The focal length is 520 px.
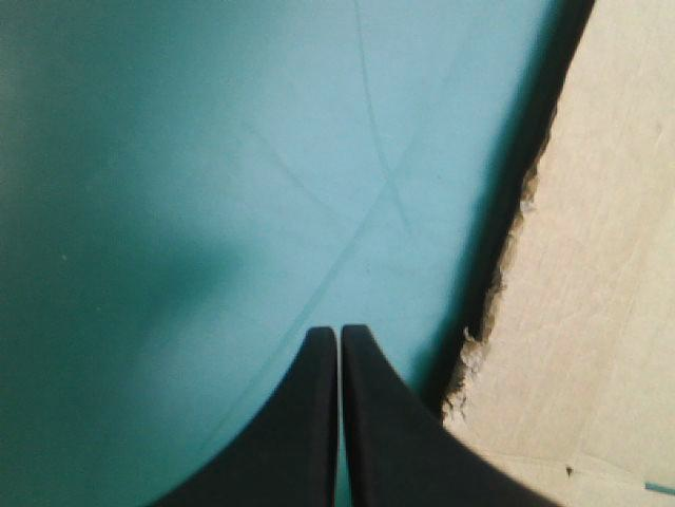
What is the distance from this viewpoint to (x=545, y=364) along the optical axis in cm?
24.1

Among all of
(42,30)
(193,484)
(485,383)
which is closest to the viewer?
(193,484)

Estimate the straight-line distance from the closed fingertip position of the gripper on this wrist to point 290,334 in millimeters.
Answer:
77

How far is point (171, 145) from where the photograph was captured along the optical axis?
0.172 meters

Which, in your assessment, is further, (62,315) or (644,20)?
(644,20)

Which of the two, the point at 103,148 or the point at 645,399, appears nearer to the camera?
the point at 103,148

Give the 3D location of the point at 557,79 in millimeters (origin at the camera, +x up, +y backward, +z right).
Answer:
(65, -230, 98)

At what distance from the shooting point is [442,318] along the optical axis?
21.9 centimetres

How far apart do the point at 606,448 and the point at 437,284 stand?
138 mm

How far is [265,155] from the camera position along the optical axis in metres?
0.184

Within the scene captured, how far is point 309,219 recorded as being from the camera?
7.59 inches

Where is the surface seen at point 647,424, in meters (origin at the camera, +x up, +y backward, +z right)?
(-0.103, -0.275, 0.164)

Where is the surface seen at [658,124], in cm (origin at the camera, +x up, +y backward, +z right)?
(5.0, -25.5, 15.7)

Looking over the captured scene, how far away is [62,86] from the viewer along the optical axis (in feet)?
0.523

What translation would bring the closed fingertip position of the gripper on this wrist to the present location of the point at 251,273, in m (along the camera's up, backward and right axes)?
(0.015, -0.066, -0.031)

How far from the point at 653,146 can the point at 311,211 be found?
0.582 ft

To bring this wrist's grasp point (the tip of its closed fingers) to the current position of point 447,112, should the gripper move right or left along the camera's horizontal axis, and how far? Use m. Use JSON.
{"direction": "right", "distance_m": 0.044}

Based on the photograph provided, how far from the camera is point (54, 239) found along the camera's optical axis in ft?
0.532

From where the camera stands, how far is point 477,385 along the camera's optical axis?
0.225 metres

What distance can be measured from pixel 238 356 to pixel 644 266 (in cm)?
20.5

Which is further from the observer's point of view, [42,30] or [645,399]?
[645,399]

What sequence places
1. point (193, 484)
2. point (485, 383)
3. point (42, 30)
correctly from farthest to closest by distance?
point (485, 383), point (42, 30), point (193, 484)

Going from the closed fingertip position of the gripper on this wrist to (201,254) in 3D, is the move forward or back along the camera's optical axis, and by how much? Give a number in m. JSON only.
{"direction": "forward", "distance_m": 0.059}

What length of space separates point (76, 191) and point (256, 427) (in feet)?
0.384

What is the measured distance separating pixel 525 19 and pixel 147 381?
20.4cm

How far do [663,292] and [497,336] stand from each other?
0.355 ft

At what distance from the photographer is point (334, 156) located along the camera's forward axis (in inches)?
7.64
